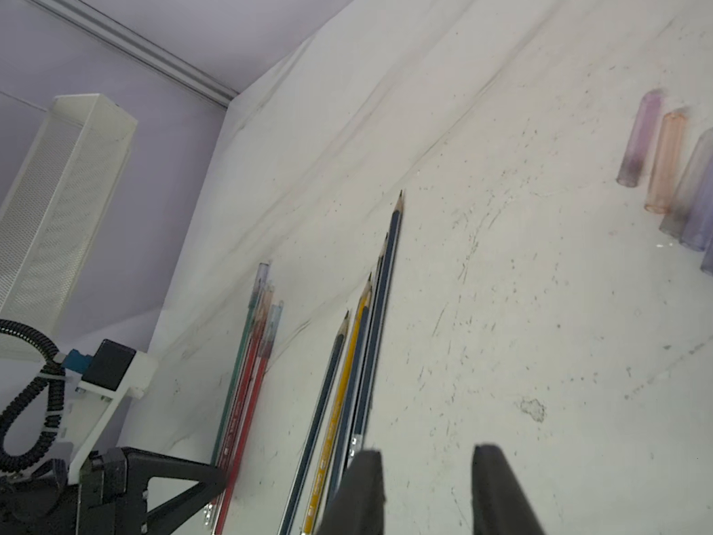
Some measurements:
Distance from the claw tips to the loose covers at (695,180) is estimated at 18.2 centimetres.
